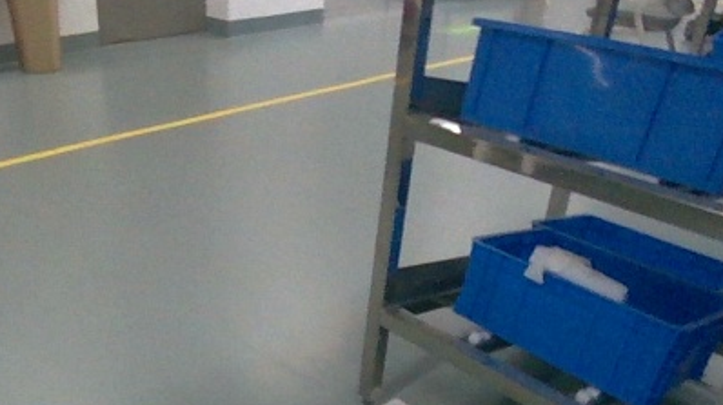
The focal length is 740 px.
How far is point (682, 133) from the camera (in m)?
1.042
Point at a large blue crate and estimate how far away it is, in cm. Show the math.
Position in the image: (633, 349)
Opposite edges: (468, 266), (707, 359)
Span in pixels = √((707 − 468)² + (359 − 266)²) = 256 px
Real span ≈ 46.2 cm
Depth = focal length × real span ÷ span in pixels = 740 × 46.2 ÷ 256 = 133.5 cm
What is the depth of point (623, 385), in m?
1.291
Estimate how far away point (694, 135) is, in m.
1.030
